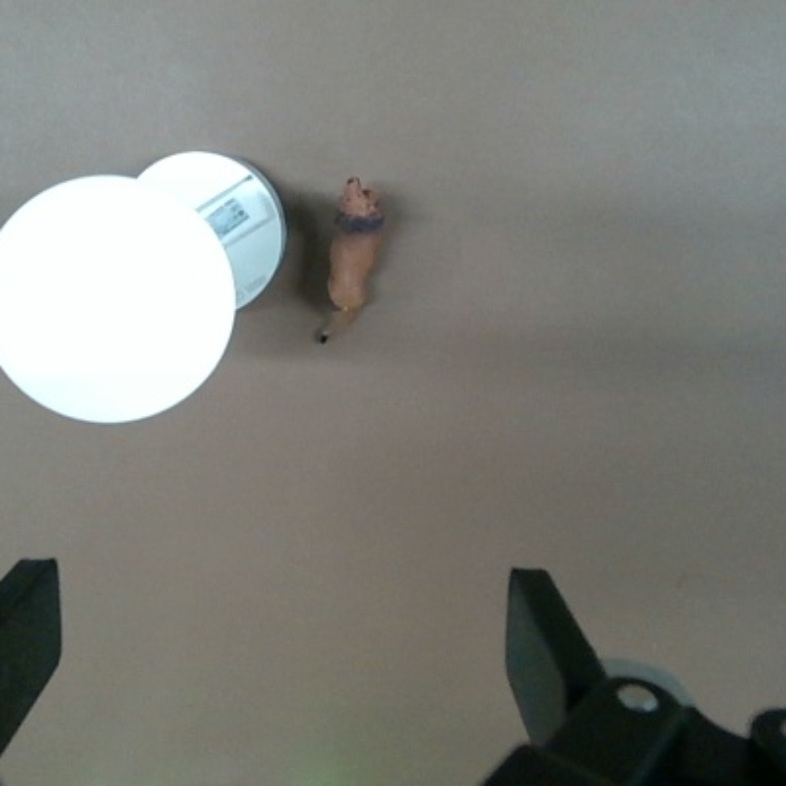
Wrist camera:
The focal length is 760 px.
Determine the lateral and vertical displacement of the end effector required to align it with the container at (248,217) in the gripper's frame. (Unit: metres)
Left by 0.050 metres and up by 0.104 metres.
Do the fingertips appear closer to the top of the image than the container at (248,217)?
No.
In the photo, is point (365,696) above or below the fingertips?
Below.
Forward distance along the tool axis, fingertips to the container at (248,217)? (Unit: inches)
Approximately 15.3 inches.
